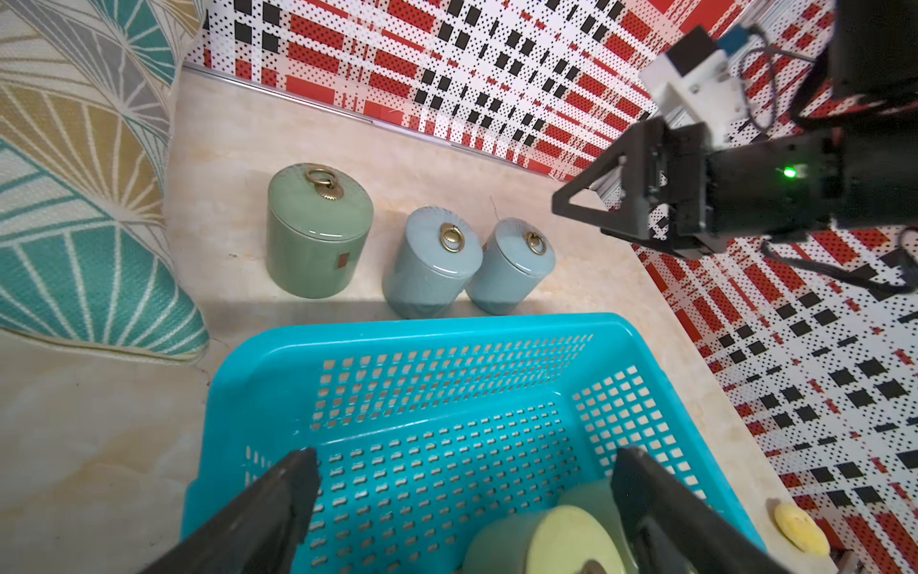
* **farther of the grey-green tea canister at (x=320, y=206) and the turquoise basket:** The turquoise basket.
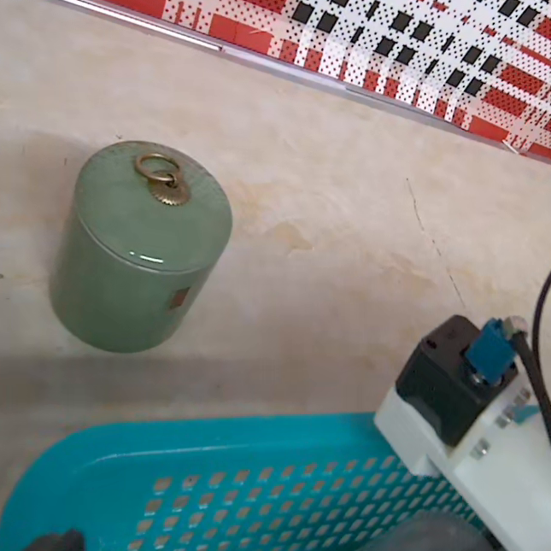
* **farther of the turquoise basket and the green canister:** The green canister.
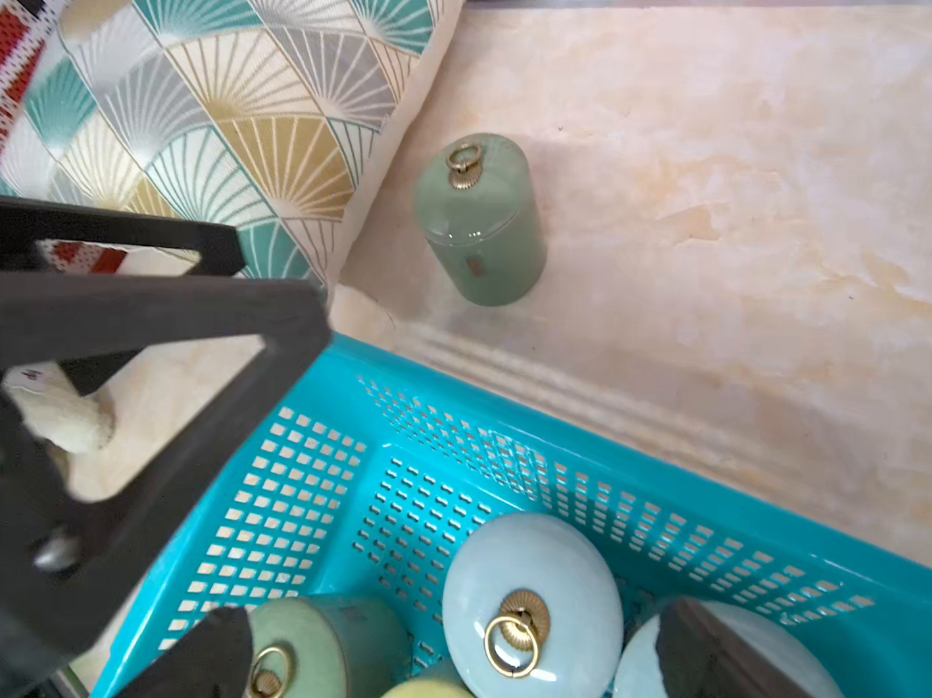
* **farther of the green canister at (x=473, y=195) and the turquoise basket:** The turquoise basket.
